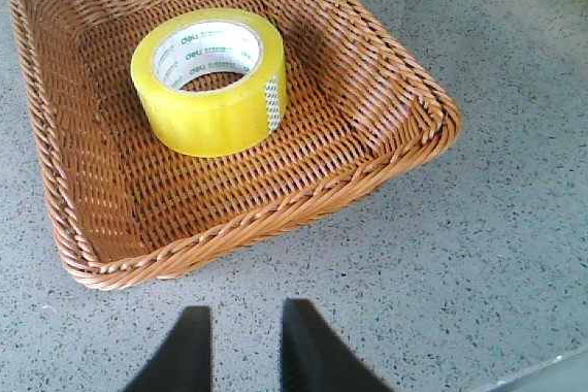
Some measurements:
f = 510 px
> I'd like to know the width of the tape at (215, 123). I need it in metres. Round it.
Around 0.10 m, I'd say.
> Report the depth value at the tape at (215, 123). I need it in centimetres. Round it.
About 33 cm from the camera.
